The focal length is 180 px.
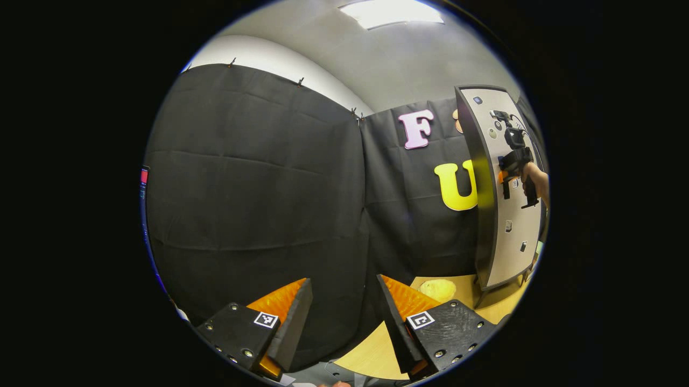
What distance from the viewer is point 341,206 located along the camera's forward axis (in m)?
1.097

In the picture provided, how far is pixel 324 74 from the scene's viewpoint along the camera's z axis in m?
2.034

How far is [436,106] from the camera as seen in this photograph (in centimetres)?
91.5

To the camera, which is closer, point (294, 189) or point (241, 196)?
point (241, 196)

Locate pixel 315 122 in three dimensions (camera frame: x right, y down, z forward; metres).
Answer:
(-0.195, -0.590, 1.095)

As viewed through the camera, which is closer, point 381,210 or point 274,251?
point 274,251

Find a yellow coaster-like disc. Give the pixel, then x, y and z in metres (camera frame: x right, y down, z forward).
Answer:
[437,289], at (0.395, 0.445, 0.532)

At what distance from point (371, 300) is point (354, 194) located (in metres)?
0.939

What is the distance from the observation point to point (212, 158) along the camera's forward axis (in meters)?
0.604

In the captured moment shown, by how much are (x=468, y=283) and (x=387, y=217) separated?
70.3 centimetres

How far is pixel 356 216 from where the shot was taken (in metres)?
1.157

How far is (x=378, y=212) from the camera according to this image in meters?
1.112

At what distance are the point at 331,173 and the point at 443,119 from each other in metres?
0.879

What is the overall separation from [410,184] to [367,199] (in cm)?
33.5

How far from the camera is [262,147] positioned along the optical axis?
799 millimetres

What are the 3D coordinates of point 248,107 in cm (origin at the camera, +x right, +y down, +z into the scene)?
(-53.9, -57.9, 74.8)

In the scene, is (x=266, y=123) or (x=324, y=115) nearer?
(x=266, y=123)

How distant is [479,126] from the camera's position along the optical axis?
0.466 metres
